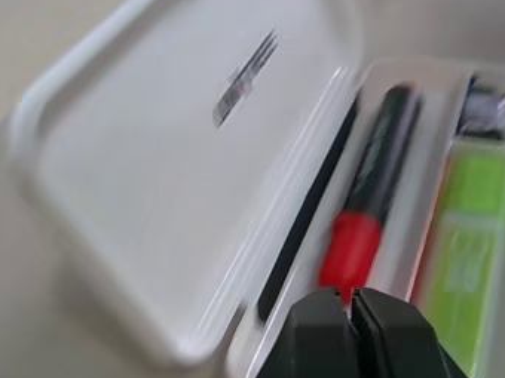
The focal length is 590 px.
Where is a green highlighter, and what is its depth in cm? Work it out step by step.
Location: (471, 230)
Edges: (428, 260), (500, 271)
Size in pixels = sqrt((500 - 428)^2 + (271 - 260)^2) = 73 px
True size: about 2.5 cm
Depth = focal length * true size / size in pixels = 590 * 2.5 / 73 = 20.2 cm
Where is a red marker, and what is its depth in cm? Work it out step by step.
Location: (358, 224)
Edges: (351, 187), (391, 199)
Size in pixels = sqrt((391 - 351)^2 + (199 - 187)^2) = 42 px
True size: about 1.6 cm
Depth = focal length * true size / size in pixels = 590 * 1.6 / 42 = 22.5 cm
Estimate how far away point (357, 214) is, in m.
0.21
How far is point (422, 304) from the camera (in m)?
0.19
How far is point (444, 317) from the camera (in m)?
0.19
